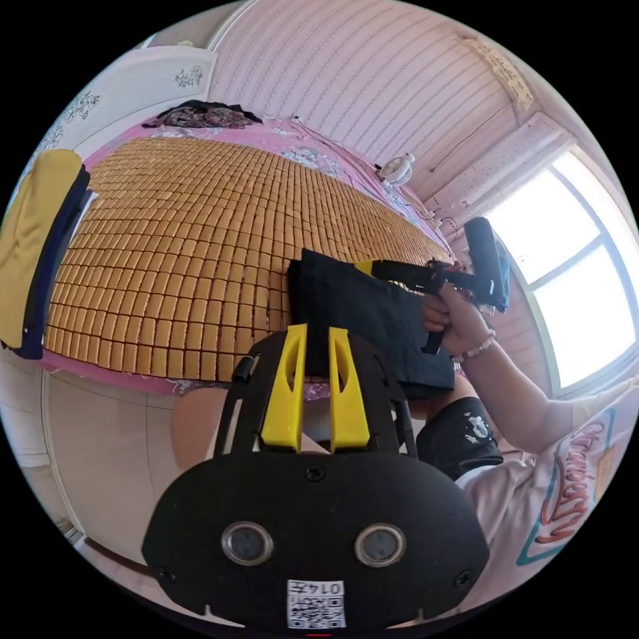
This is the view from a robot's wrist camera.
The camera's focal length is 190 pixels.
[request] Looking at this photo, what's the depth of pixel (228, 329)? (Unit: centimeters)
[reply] 26.9 centimeters
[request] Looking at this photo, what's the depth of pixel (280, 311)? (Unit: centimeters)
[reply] 32.8 centimeters
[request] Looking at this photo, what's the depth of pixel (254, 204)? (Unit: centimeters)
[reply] 40.5 centimeters
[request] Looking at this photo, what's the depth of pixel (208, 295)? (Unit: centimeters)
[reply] 27.2 centimeters
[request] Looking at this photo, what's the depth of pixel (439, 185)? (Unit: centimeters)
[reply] 166.4 centimeters
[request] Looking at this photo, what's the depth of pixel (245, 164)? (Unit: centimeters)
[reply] 46.8 centimeters
